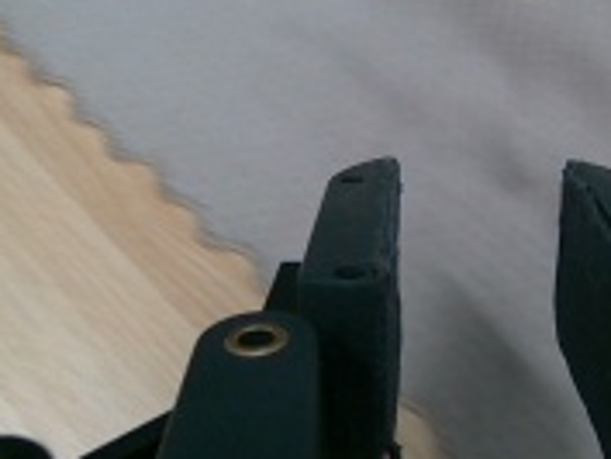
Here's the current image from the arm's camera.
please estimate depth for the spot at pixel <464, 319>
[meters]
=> 0.123 m
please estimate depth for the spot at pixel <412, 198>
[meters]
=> 0.136 m
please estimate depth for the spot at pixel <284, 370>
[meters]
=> 0.066 m
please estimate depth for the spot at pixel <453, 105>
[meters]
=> 0.145 m
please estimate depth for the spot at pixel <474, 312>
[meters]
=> 0.124 m
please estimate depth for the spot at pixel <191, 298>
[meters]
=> 0.134 m
